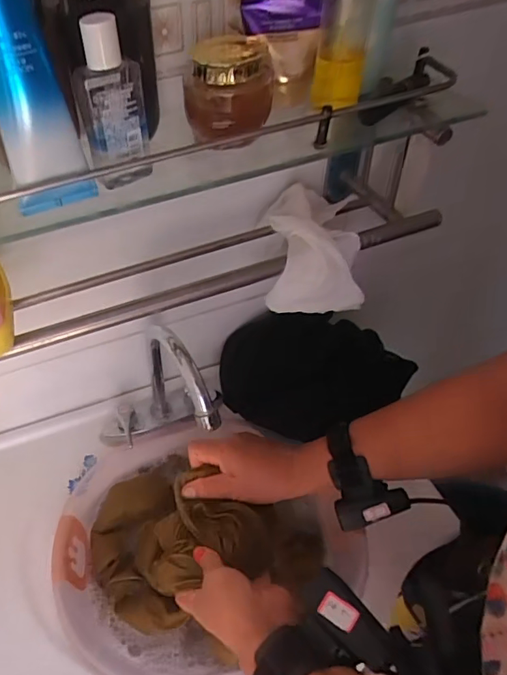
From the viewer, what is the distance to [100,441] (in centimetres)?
66.3

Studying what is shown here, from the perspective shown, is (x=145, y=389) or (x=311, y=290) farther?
(x=145, y=389)

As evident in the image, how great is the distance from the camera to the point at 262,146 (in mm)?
413

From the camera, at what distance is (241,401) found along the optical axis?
679mm

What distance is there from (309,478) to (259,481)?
0.165 ft

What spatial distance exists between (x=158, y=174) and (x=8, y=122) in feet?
0.38

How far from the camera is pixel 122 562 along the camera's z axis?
21.79 inches

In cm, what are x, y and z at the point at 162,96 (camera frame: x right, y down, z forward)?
(-9.2, -22.0, 46.1)

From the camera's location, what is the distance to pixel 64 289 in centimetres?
46.6

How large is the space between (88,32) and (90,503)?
0.52 metres

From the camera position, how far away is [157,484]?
62.1 centimetres

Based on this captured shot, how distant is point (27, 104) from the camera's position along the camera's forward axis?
0.32 m

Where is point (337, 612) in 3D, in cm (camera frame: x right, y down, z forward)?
(5.4, 19.7, 34.9)

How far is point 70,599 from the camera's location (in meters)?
0.48

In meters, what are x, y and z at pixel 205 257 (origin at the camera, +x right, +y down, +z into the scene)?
(-0.059, -0.081, 0.523)

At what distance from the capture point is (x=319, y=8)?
1.411 feet

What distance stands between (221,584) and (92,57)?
40.6cm

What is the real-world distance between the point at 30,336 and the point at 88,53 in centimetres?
23.2

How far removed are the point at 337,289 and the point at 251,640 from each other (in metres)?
0.33
